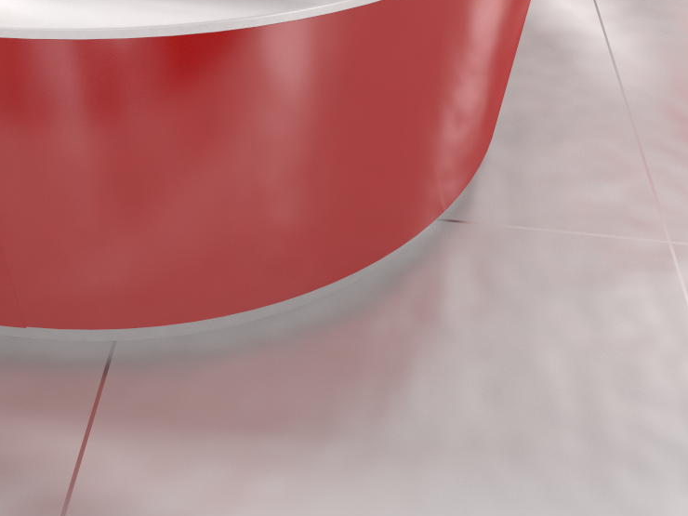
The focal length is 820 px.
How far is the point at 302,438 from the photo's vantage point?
1869 millimetres

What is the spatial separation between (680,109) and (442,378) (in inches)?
60.3

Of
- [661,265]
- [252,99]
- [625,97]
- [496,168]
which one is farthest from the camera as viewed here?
[625,97]

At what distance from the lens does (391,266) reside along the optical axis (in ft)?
7.45

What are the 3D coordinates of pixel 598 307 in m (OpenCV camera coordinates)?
(0.69, 0.13, 2.24)

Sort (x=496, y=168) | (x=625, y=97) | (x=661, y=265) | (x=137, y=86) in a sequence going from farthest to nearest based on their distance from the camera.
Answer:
(x=625, y=97) → (x=496, y=168) → (x=661, y=265) → (x=137, y=86)

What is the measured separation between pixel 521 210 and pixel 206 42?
1.32 meters

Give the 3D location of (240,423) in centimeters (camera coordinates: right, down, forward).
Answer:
(-24, 38, 188)

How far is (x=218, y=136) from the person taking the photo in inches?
62.4

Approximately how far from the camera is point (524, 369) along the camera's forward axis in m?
2.07

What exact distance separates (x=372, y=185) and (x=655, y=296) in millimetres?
917

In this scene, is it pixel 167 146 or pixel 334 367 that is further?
pixel 334 367

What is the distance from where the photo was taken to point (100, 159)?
1.56 meters

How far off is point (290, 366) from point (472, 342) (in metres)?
0.47

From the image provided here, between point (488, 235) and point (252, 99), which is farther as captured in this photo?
point (488, 235)

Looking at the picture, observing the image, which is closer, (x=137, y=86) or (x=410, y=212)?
(x=137, y=86)

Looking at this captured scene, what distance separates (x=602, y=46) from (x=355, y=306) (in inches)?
65.7

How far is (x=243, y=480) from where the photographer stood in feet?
5.84

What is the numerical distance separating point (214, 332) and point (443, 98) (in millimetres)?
795

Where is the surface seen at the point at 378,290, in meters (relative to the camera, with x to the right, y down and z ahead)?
(0.09, 0.09, 2.21)

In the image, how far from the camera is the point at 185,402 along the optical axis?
1.91 metres

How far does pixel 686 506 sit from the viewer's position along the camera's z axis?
184 centimetres

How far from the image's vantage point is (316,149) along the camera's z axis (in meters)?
1.72
